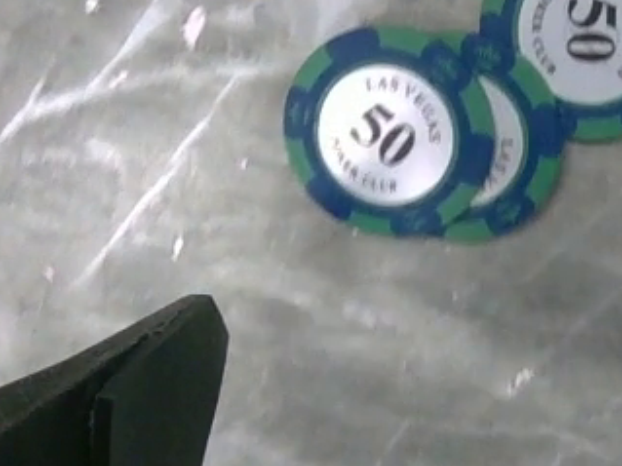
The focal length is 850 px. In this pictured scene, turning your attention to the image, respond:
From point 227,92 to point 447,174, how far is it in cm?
4.6

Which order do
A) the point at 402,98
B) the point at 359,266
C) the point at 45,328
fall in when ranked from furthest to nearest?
the point at 45,328
the point at 359,266
the point at 402,98

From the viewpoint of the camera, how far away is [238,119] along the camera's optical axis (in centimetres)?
16.9

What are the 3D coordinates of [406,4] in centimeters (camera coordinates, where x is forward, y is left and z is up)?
(15.4, -1.8, 4.2)

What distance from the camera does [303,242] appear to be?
0.573 feet

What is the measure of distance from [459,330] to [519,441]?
0.029 meters

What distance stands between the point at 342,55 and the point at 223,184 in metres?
0.038

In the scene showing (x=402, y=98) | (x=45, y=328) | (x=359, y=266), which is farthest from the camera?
(x=45, y=328)

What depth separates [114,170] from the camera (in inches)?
7.06

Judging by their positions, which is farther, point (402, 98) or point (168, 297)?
point (168, 297)

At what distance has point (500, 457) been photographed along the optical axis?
0.591ft

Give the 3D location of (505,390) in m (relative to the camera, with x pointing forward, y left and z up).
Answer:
(0.175, -0.041, -0.033)

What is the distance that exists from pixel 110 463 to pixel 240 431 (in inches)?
3.30

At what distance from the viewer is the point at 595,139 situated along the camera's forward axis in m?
0.149

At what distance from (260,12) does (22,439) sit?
9.5cm

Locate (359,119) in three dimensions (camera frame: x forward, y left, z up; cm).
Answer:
(15.7, -0.9, 2.1)

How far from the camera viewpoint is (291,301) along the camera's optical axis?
0.180 meters

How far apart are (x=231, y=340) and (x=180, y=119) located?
0.048 meters

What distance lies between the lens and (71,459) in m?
0.102

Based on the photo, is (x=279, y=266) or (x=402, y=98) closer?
(x=402, y=98)

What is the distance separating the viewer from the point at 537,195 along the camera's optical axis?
154 mm

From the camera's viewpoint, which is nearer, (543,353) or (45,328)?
(543,353)

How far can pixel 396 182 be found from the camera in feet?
0.522
